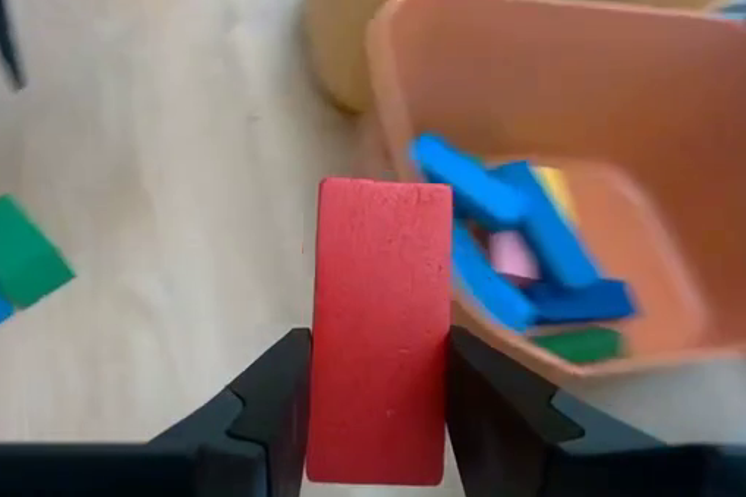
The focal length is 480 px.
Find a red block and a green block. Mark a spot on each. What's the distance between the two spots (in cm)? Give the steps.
Red block: pixel (383, 220), depth ≈ 9.7 cm
Green block: pixel (15, 254), depth ≈ 22.5 cm
Gap across the image ≈ 16.0 cm
Depth gap = 22.5 − 9.7 = 12.8 cm
Total distance = √(gap across the image² + depth gap²) = √(16.0² + 12.8²) = 20.5 cm
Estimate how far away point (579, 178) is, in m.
0.354
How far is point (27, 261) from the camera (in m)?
0.223
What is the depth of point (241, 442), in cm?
5.8
